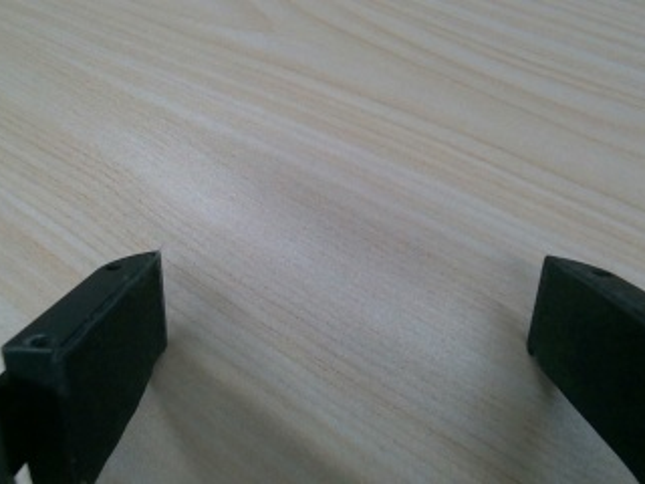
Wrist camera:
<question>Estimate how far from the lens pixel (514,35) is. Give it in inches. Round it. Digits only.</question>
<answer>6</answer>
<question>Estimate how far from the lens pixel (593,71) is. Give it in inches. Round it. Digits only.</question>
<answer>6</answer>
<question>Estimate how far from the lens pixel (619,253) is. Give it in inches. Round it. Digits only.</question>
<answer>5</answer>
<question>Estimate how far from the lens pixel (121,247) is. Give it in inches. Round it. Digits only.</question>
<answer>4</answer>
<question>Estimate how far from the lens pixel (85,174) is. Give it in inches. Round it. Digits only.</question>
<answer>5</answer>
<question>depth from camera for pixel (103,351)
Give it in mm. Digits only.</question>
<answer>64</answer>
